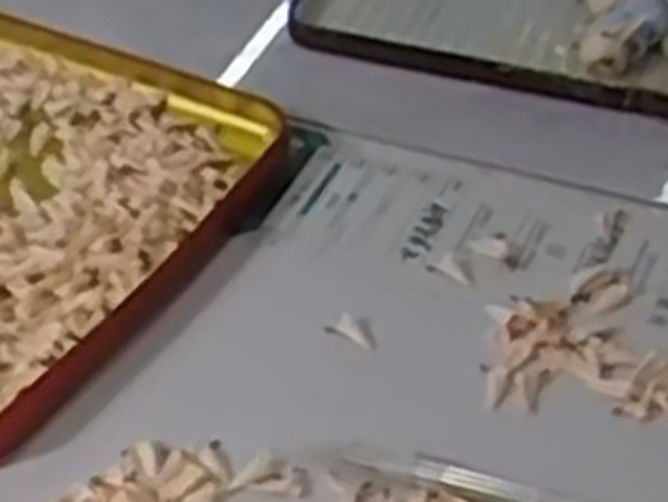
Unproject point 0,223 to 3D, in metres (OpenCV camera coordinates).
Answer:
(-0.118, -0.010, 0.493)

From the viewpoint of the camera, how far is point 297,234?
1.620ft

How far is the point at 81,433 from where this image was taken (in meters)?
0.430

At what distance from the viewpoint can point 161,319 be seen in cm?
46.3

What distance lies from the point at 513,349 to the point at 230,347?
0.093 meters

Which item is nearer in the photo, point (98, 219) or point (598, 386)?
point (598, 386)

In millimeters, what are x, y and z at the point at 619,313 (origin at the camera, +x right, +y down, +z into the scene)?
(96, 21, 456)

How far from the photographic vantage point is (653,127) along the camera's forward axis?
0.533 m

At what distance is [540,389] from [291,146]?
6.19 inches

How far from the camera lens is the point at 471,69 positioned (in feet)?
1.838

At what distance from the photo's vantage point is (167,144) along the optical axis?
20.88 inches

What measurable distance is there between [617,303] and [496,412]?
0.065 m

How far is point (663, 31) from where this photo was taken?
1.836 ft

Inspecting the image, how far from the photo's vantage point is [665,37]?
0.560 metres

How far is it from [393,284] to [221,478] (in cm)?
10.3

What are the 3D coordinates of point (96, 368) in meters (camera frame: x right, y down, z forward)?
(-0.077, 0.038, 0.446)

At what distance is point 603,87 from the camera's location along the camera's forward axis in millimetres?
542

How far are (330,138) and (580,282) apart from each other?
0.416 ft

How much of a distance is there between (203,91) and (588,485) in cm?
23.6
